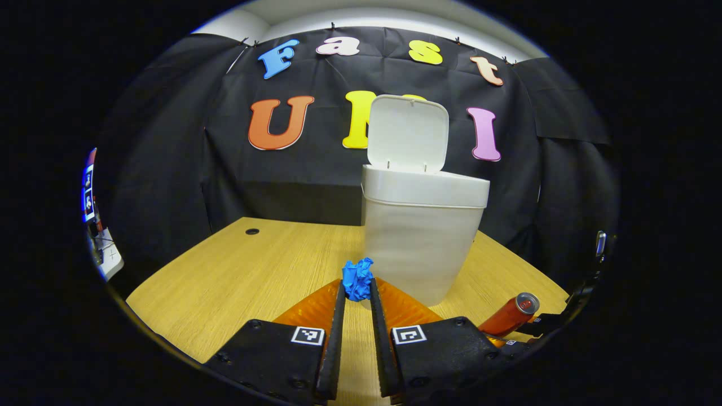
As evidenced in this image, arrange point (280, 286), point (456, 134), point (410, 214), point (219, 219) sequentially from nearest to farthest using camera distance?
point (410, 214), point (280, 286), point (456, 134), point (219, 219)

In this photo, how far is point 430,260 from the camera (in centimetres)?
26.7

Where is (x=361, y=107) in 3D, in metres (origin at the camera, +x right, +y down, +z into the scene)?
(0.011, -0.472, 0.644)

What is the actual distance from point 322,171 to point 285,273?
486mm

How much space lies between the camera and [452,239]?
0.26 meters

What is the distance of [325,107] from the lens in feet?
2.10

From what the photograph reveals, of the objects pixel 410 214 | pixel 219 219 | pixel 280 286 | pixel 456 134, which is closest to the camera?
pixel 410 214

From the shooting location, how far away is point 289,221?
0.82 m

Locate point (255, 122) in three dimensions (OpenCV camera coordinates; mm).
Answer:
(-455, -429, 619)

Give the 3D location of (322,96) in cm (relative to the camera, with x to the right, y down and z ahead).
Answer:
(-15.4, -53.9, 61.6)

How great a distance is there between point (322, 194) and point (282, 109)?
0.47 m

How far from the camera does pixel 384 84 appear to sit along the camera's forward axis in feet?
2.09

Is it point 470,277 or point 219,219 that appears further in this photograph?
point 219,219

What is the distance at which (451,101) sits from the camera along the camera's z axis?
55.1 centimetres

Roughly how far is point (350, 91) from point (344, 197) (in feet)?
1.76

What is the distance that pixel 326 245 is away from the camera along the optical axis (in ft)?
2.03

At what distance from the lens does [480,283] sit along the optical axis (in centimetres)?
38.7

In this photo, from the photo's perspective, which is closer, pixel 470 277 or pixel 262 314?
pixel 262 314

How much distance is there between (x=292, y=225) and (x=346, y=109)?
61.6 cm

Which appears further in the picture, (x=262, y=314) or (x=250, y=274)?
(x=250, y=274)

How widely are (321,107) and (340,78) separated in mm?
188

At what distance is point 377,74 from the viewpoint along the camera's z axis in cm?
63.2

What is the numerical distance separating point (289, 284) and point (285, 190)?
1.614 ft
